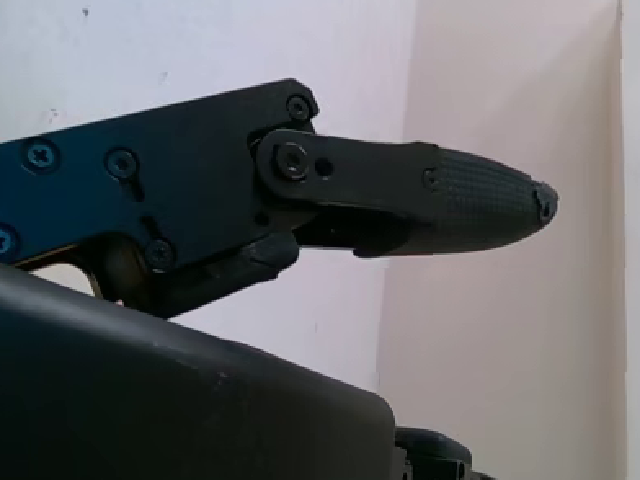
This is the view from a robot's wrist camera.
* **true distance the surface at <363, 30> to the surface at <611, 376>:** 54 cm
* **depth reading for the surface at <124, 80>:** 30 cm
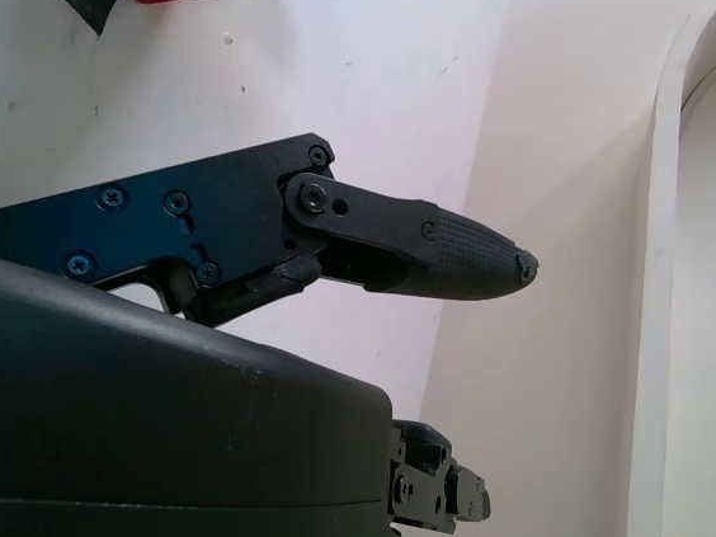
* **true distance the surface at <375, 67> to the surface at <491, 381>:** 56 cm
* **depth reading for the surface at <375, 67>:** 44 cm
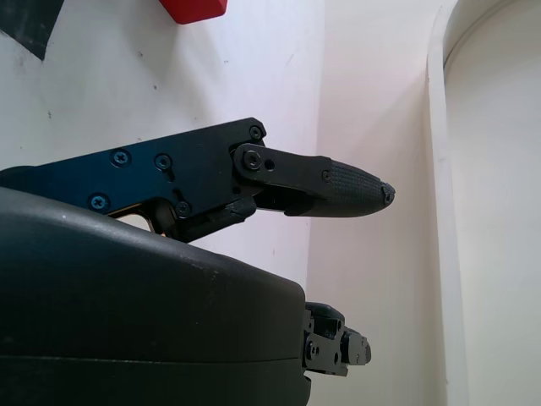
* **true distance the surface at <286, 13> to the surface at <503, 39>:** 57 cm
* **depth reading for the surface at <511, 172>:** 73 cm
